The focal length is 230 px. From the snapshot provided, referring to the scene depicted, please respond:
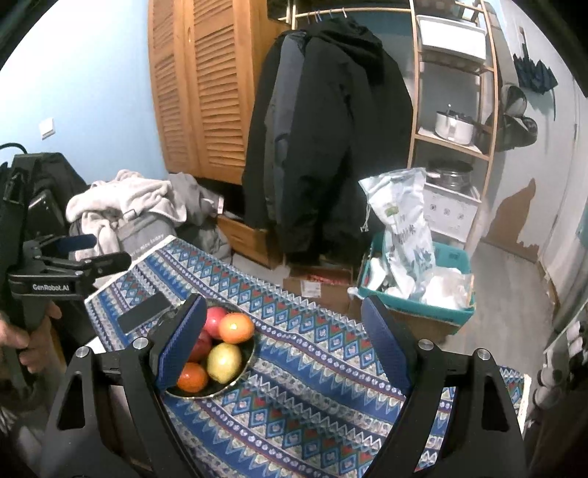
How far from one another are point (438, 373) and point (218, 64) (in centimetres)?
96.5

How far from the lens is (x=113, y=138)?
2.875 ft

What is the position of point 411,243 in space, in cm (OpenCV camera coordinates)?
(35.9, 1.7, 57.4)

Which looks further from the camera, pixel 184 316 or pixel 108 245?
pixel 108 245

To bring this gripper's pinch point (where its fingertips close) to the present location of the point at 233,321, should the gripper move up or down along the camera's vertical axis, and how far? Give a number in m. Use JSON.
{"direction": "down", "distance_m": 0.112}

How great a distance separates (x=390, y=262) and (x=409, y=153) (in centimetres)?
36.3

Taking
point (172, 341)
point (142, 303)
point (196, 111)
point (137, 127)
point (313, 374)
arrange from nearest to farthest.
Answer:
point (172, 341) → point (313, 374) → point (142, 303) → point (196, 111) → point (137, 127)

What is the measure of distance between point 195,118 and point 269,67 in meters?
0.451

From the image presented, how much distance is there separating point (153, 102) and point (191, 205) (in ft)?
2.413

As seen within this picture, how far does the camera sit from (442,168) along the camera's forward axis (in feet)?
2.174

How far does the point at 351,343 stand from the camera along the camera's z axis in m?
0.404

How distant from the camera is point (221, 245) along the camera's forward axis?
44.64 inches

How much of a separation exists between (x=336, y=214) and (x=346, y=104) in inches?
13.65

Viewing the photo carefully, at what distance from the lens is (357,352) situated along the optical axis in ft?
1.279

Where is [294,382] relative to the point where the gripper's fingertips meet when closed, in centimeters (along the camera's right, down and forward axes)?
(1.6, 22.1, 21.5)

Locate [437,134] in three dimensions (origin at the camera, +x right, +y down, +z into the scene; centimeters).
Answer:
(54.6, -37.1, 61.4)

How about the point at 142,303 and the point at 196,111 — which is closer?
the point at 142,303

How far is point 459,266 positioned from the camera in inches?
23.50

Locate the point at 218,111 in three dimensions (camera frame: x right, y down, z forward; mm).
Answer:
(-260, -500, 775)

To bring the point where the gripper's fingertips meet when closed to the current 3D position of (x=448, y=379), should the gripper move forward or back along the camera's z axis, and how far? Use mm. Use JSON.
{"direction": "back", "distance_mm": 74}

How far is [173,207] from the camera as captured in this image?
79.7 centimetres

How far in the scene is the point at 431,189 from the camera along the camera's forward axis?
2.005 ft

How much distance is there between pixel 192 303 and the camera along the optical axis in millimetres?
100

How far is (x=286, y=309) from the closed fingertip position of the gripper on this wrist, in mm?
386

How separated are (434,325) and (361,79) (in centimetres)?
72.3

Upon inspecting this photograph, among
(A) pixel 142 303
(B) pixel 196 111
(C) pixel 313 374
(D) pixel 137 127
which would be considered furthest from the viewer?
(D) pixel 137 127

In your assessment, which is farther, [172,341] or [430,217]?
[430,217]
